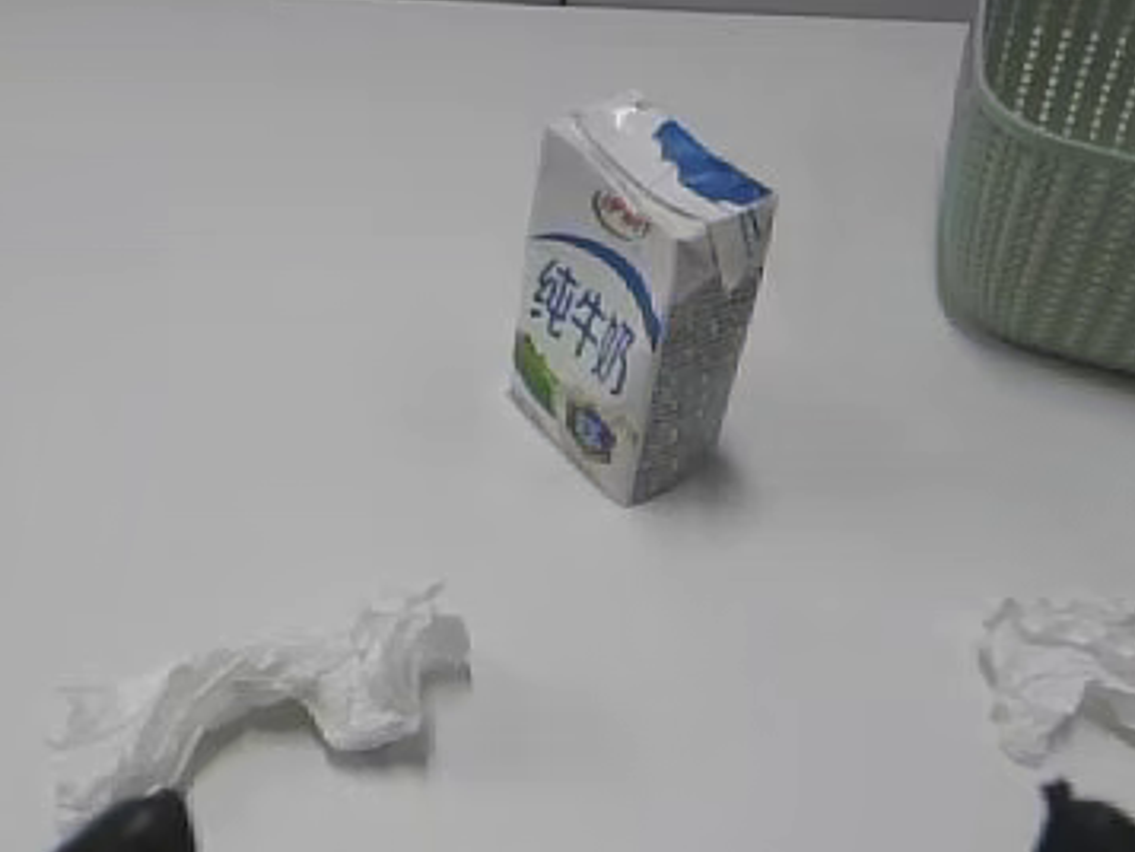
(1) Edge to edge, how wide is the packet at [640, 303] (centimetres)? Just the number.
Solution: 7.1
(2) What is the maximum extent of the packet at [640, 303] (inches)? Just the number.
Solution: 4.5
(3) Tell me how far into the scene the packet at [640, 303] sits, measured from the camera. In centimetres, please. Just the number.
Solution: 42.7
